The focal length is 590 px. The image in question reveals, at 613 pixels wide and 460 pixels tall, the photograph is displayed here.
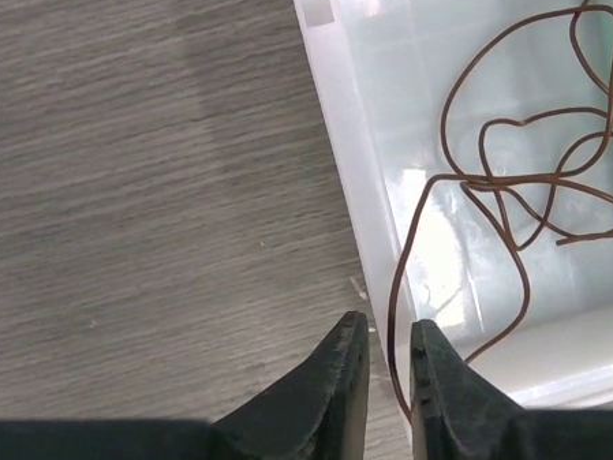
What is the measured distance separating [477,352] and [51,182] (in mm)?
170

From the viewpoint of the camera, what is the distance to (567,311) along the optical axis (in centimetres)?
22.7

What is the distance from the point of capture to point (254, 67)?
0.22m

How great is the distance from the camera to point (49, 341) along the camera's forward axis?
0.24m

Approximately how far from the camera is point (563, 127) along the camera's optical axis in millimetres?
218

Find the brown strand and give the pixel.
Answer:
(529, 145)

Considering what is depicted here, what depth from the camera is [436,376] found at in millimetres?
98

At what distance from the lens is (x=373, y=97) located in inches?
8.62

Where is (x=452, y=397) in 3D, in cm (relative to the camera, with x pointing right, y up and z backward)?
(2.3, -2.6, -8.8)

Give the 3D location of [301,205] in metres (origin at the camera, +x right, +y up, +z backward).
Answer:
(-0.001, 0.009, -0.226)

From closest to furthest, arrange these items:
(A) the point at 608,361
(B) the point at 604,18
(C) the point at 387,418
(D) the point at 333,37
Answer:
(D) the point at 333,37, (A) the point at 608,361, (B) the point at 604,18, (C) the point at 387,418

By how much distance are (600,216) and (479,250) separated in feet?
0.17

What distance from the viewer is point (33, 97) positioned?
226 millimetres

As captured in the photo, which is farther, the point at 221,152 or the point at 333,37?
the point at 221,152

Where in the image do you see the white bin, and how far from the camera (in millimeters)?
(324, 89), 146 millimeters

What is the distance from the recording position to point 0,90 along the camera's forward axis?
0.23 m

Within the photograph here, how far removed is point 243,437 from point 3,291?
19.0 cm

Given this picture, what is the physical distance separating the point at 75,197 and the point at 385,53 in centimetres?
12.4

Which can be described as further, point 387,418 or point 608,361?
point 387,418
